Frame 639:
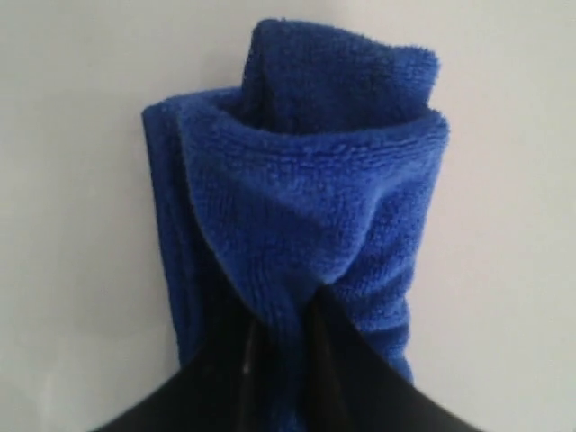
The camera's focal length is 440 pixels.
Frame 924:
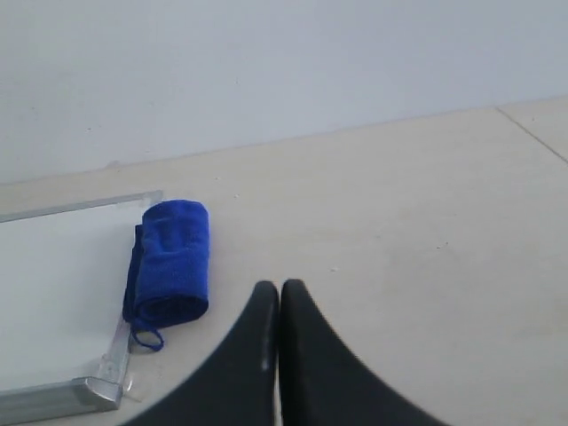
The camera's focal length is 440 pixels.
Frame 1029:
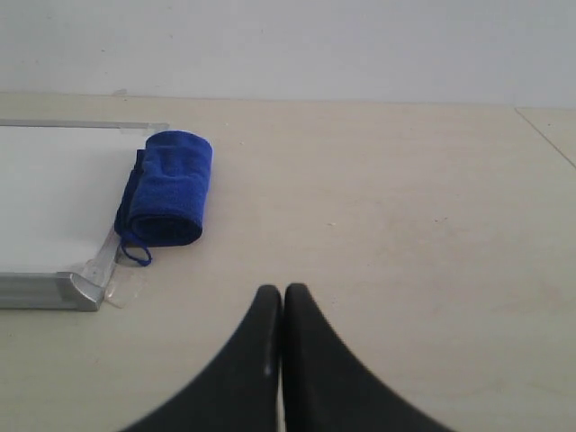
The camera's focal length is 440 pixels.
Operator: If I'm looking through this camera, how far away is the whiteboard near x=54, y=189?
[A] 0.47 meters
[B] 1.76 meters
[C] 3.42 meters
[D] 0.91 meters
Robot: [A] 0.47 meters
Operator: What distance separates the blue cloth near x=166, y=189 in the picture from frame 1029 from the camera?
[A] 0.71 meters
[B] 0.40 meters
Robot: [B] 0.40 meters
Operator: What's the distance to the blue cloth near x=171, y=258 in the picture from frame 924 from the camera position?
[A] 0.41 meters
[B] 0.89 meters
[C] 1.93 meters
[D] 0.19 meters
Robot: [A] 0.41 meters
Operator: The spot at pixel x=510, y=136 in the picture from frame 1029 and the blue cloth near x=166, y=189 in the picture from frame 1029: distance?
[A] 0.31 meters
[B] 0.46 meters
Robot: [B] 0.46 meters
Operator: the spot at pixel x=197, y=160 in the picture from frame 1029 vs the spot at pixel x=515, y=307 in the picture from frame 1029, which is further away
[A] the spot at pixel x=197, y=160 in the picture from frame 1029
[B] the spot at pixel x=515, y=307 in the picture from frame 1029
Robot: [A] the spot at pixel x=197, y=160 in the picture from frame 1029
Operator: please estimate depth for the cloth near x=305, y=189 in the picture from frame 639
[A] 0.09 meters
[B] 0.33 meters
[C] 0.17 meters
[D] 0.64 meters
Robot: [A] 0.09 meters
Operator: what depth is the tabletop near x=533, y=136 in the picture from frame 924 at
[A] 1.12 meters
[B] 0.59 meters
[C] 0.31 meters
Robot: [B] 0.59 meters
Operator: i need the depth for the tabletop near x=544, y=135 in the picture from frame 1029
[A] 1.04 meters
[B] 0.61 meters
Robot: [B] 0.61 meters
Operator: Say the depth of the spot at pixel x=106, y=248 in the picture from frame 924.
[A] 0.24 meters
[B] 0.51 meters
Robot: [B] 0.51 meters
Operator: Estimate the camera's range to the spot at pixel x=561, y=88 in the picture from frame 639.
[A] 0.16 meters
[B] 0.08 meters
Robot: [A] 0.16 meters
